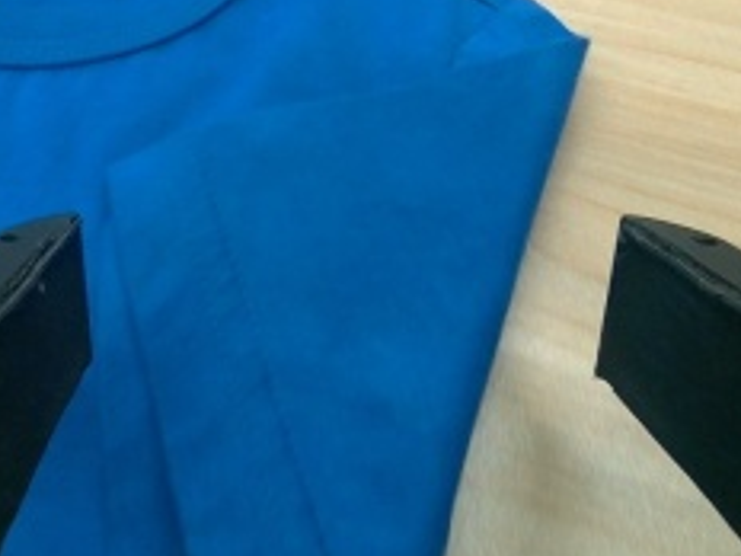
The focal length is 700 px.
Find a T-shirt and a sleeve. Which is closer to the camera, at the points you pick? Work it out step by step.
T-shirt: at (183, 59), depth ~ 15.5 cm
Sleeve: at (324, 222), depth ~ 12.6 cm
Depths: 12.6 < 15.5
Closer to the camera: sleeve
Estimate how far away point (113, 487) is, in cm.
10.8
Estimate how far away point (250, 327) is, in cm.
11.6
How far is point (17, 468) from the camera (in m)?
0.074
